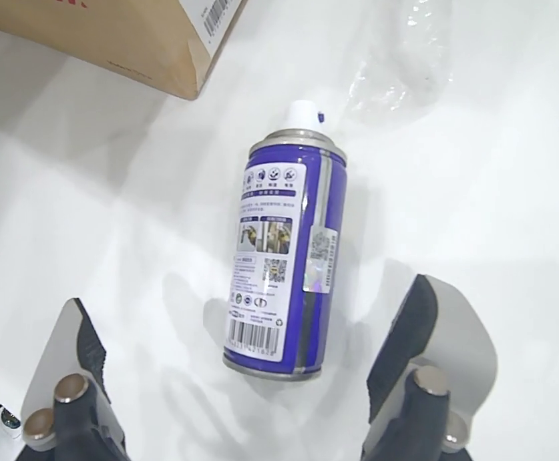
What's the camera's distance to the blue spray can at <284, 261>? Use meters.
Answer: 0.130
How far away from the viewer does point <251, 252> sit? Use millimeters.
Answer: 135
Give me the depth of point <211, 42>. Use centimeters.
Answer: 17.7
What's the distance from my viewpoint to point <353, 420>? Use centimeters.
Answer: 15.1
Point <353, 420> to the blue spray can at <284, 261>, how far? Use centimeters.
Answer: 9.1
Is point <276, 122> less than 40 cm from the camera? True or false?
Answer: True
